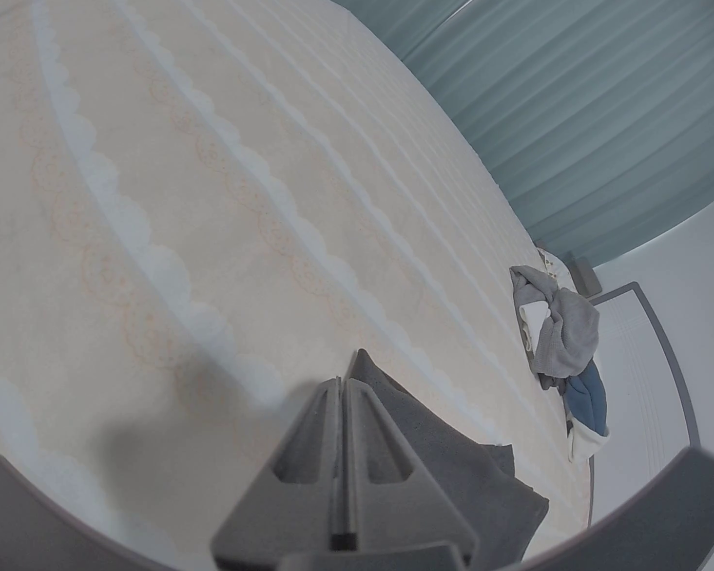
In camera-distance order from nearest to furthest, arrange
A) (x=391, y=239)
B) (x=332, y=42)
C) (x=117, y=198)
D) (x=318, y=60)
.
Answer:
(x=117, y=198) → (x=391, y=239) → (x=318, y=60) → (x=332, y=42)

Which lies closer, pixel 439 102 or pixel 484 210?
pixel 484 210

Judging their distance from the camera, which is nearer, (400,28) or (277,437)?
(277,437)

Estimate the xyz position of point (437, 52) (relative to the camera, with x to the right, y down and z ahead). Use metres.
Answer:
(0.442, -1.181, 0.949)

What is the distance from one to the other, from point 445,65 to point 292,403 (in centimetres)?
154.7

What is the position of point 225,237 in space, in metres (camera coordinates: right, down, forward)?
(-0.061, -0.021, 0.108)

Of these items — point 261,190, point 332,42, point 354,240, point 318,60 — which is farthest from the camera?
point 332,42

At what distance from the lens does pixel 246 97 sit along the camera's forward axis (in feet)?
0.473

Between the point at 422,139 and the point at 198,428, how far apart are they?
48.5cm

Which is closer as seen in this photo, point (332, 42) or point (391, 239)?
point (391, 239)

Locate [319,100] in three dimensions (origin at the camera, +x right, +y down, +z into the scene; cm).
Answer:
(-3.6, -18.4, 21.0)

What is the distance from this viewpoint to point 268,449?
0.090 metres

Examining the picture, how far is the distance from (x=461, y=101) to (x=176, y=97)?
1.449m

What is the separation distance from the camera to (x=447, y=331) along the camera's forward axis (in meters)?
0.212

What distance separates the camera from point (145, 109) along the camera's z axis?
8.9cm

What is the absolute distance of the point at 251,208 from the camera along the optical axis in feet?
0.399

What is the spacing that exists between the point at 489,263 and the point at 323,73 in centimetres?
36.4

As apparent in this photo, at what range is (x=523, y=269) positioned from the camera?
0.462 meters

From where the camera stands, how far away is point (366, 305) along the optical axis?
0.513ft

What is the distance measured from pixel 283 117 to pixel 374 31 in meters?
1.495

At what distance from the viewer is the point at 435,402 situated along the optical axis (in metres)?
0.170

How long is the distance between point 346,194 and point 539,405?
1.458 feet

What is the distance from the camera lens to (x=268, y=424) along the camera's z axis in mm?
95
